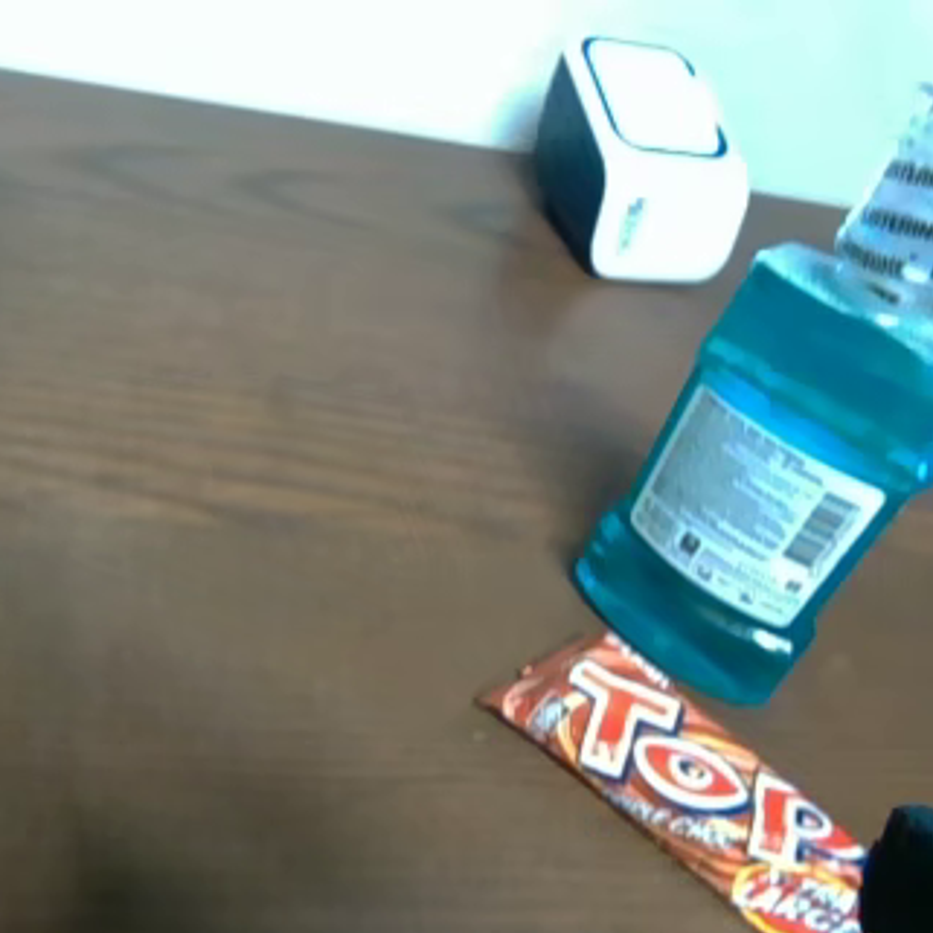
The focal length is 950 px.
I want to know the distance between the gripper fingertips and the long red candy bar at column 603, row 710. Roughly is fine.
approx 8 in
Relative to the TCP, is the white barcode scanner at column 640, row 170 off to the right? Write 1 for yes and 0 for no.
1
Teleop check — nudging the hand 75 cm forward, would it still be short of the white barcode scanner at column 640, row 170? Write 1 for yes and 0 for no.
0
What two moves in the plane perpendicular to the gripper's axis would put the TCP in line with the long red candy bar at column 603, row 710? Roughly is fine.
right 2 in / down 4 in
